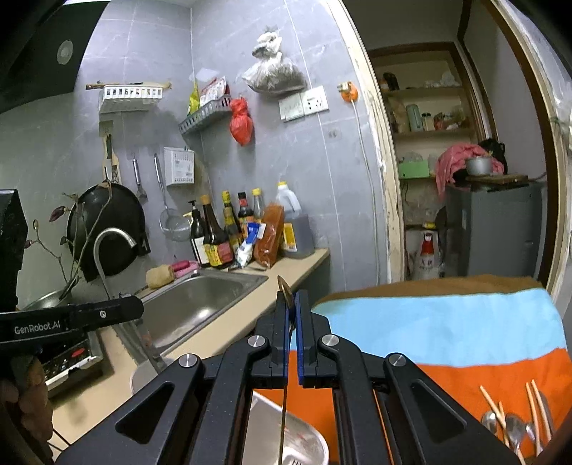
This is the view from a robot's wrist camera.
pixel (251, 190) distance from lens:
849 mm
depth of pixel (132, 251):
638 mm
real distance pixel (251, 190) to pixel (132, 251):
517 mm
